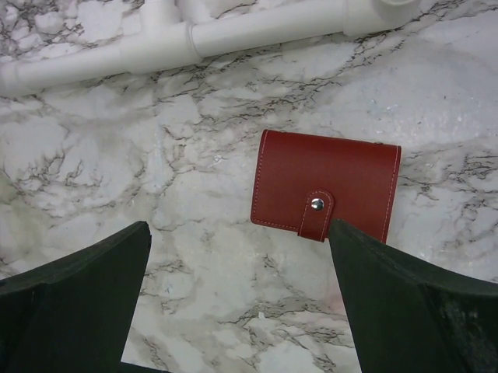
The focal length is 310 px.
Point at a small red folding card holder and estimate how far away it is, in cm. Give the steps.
Pixel: (313, 179)
Opposite edges: (255, 180), (393, 197)
Apparent size = √((393 − 255)² + (197 − 180)²) = 139 px
Real size ≈ 10.2 cm
Depth = focal length × real size ÷ apparent size = 310 × 10.2 ÷ 139 = 22.7 cm
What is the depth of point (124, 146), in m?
0.305
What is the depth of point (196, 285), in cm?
29.1
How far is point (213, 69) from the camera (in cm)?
27.1
